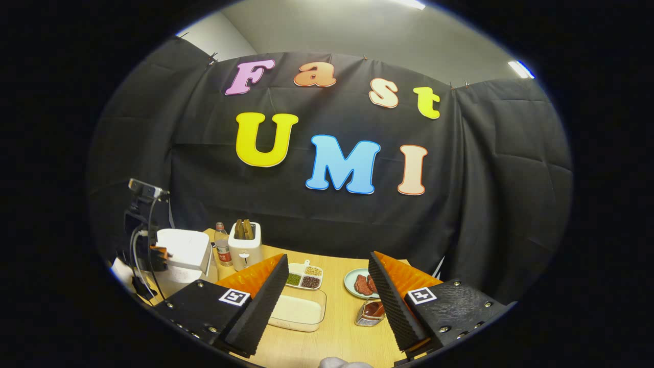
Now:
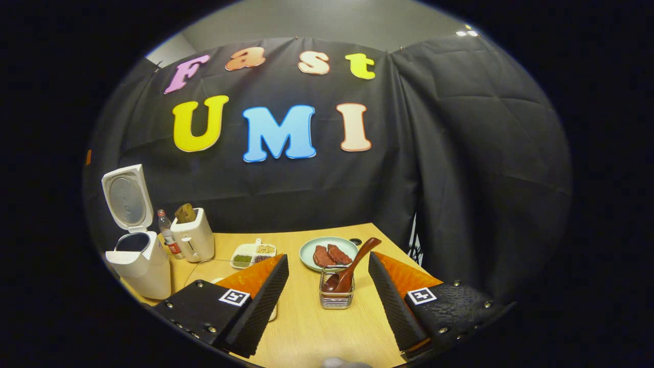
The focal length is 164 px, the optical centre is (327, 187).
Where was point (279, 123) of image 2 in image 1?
[345, 156]
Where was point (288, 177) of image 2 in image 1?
[344, 208]
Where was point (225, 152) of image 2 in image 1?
[288, 173]
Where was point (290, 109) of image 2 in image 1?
[357, 144]
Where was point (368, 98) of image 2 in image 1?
[430, 141]
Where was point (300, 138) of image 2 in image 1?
[362, 175]
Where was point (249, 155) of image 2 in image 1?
[311, 181]
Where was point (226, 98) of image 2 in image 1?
[295, 118]
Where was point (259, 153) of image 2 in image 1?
[322, 182]
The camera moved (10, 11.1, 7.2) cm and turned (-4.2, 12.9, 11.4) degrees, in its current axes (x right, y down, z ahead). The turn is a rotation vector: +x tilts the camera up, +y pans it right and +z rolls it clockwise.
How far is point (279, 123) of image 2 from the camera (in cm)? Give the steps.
Match in image 1: (345, 156)
Lens distortion: too large to triangulate
Estimated depth: about 68.6 cm
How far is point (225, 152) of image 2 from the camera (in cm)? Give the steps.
Match in image 1: (288, 173)
Lens distortion: too large to triangulate
Estimated depth: about 62.5 cm
